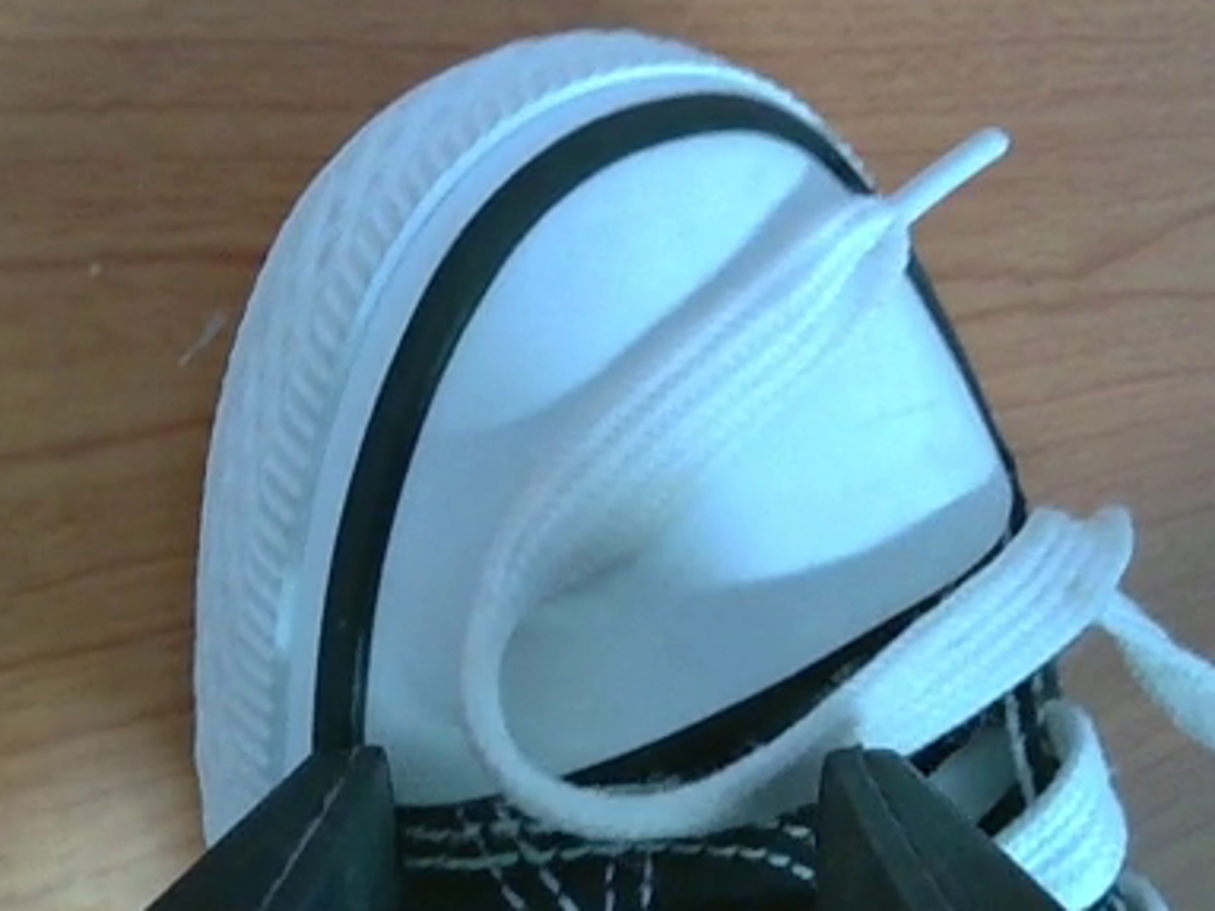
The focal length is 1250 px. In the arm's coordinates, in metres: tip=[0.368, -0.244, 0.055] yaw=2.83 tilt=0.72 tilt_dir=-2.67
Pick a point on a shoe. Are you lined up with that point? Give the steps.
Shoe: at (617, 506)
Spot straight below the gripper: (609, 825)
Error right in the picture ≈ -0.001 m
Error up in the picture ≈ 0.025 m
Picture right, in the arm's axes = (cos(yaw), sin(yaw)) = (cos(2.83), sin(2.83)) = (-0.952, 0.307)
Picture up, in the arm's axes = (-sin(yaw), cos(yaw)) = (-0.307, -0.952)
Move = error right × picture right + error up × picture up = -0.001 × (-0.952, 0.307) + 0.025 × (-0.307, -0.952) = (-0.007, -0.024) m
Target = tip + move = (0.368, -0.244) + (-0.007, -0.024) = (0.361, -0.268) m
Distance to move = √((-0.007)² + (-0.024)²) = 0.025 m
Lined up (within 0.02 m)? 0.025 ≥ 0.02, so no
